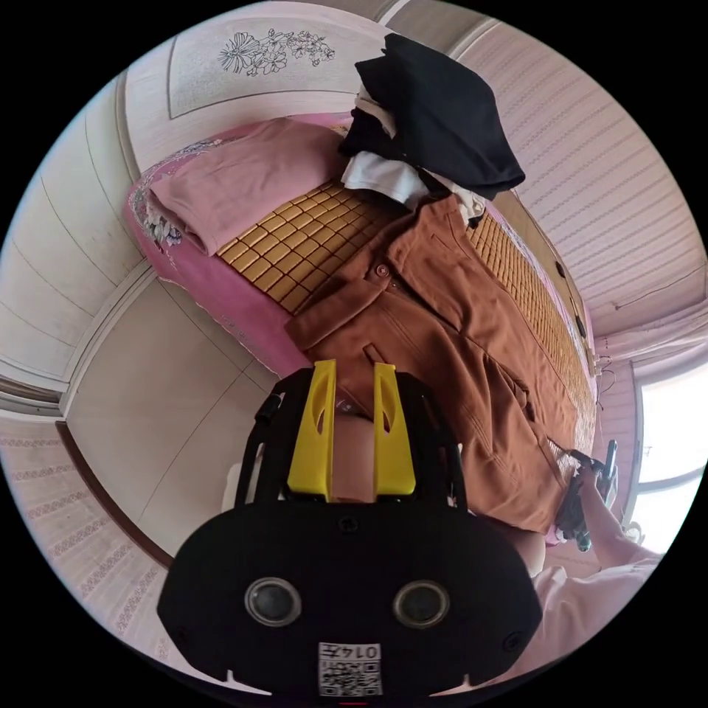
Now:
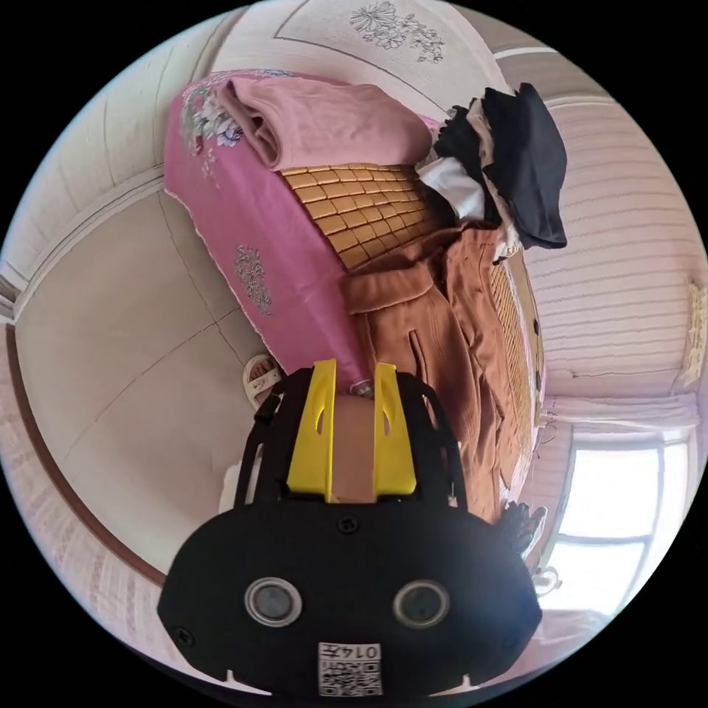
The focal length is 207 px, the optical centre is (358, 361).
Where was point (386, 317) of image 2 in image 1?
[329, 346]
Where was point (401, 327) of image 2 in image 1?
[348, 349]
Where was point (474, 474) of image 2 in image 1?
[501, 461]
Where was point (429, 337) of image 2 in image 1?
[396, 340]
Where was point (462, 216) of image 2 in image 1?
[404, 200]
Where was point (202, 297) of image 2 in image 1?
[225, 355]
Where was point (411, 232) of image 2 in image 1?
[355, 243]
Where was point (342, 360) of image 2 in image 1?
hidden
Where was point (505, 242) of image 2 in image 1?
[463, 203]
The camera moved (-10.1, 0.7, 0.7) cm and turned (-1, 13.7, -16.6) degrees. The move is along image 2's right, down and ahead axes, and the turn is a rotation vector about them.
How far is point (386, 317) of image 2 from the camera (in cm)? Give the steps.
In image 1: (329, 346)
Lens distortion: small
Corrected for the turn = (329, 346) rotated by (1, -13.7, 16.6) degrees = (283, 326)
Parallax in x = 283 − 386 = -103 px
Pixels from centre = 283 − 358 = -75 px
Depth = (focal length × move right − pixels from centre × move ahead) / parallax = (207 × (-10.1) − (-75) × 0.7) / (-103) = (-2090.7 − (-52.5)) / (-103) = -2038.2 / (-103) = 19.8 cm
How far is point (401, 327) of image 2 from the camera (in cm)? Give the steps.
In image 1: (348, 349)
Lens distortion: small
Corrected for the turn = (348, 349) rotated by (1, -13.7, 16.6) degrees = (302, 335)
Parallax in x = 302 − 401 = -99 px
Pixels from centre = 302 − 358 = -56 px
Depth = (focal length × move right − pixels from centre × move ahead) / parallax = (207 × (-10.1) − (-56) × 0.7) / (-99) = (-2090.7 − (-39.2)) / (-99) = -2051.5 / (-99) = 20.7 cm
